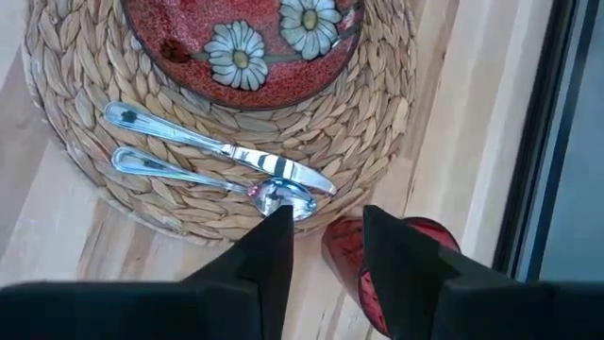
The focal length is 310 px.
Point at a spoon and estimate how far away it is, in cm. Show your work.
Position in the image: (277, 193)
Edges: (113, 164), (316, 205)
Span in pixels = √((316 - 113)² + (205 - 164)²) = 207 px
Actual span ≈ 17.8 cm
Distance from the camera = focal length × actual span / span in pixels = 310 × 17.8 / 207 = 26.7 cm
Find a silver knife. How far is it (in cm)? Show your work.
Position in the image: (126, 116)
Edges: (105, 109), (333, 185)
Span in pixels = √((333 - 105)² + (185 - 109)²) = 240 px
Actual span ≈ 21.4 cm
Distance from the camera = focal length × actual span / span in pixels = 310 × 21.4 / 240 = 27.6 cm
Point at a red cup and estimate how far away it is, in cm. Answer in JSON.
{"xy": [343, 236], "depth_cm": 27.1}
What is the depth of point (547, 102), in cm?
37.4
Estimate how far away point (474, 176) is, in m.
0.364
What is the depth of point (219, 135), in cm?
28.3
